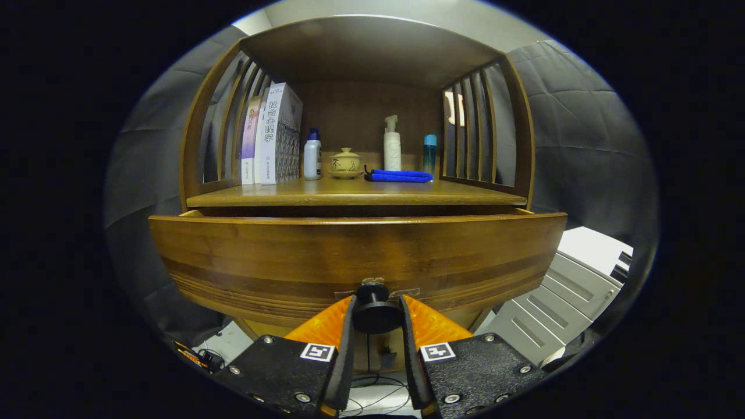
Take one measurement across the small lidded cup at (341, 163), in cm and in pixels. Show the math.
Real size: about 6.8 cm
Endpoints: (330, 163), (361, 163)
Apparent size = 361 - 330 = 31 px
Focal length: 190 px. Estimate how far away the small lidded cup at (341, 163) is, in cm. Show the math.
Distance from the camera = focal length * real size / apparent size = 190 * 6.8 / 31 = 41.7 cm
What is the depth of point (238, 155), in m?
0.29
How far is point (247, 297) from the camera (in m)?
0.14
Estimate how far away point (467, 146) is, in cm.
39.9
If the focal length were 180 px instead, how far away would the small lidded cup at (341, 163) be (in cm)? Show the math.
Distance from the camera = focal length * real size / apparent size = 180 * 6.8 / 31 = 39.5 cm
